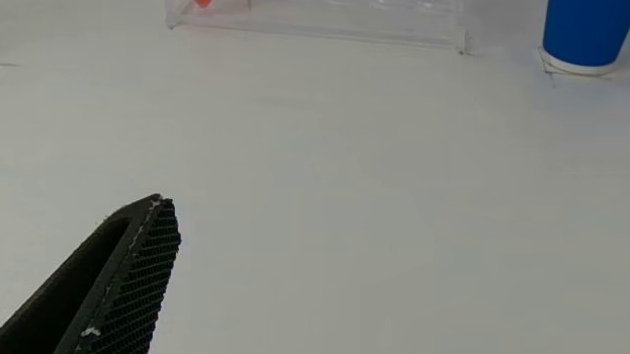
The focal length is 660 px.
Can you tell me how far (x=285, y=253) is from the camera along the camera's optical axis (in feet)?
1.061

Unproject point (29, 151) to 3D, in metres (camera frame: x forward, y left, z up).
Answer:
(0.391, 0.160, 0.014)

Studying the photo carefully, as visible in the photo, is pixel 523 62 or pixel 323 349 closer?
pixel 323 349

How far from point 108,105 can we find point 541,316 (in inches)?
11.68

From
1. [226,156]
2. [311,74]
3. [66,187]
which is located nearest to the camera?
[66,187]

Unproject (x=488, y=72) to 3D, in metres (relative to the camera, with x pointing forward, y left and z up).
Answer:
(0.497, -0.132, 0.079)

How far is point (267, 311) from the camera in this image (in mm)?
291

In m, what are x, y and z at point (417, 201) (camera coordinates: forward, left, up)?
(0.361, -0.057, -0.014)

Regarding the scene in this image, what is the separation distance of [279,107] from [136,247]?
0.336 m

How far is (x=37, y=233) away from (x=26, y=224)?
0.010 meters

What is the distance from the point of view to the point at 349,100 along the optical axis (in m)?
0.453

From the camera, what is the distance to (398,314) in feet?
0.953

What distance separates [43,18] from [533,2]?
1.405ft

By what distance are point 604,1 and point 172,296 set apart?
358 millimetres

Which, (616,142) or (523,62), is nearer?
(616,142)

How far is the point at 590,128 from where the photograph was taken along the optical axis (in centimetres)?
43.3

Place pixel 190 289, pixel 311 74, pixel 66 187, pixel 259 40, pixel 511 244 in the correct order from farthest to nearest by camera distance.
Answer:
pixel 259 40
pixel 311 74
pixel 66 187
pixel 511 244
pixel 190 289

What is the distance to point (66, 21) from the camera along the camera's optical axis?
544 mm

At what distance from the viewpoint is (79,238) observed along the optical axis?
329 mm

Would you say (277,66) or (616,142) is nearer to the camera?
(616,142)

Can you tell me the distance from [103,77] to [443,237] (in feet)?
0.873

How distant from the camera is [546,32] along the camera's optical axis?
1.664ft

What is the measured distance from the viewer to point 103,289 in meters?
0.101
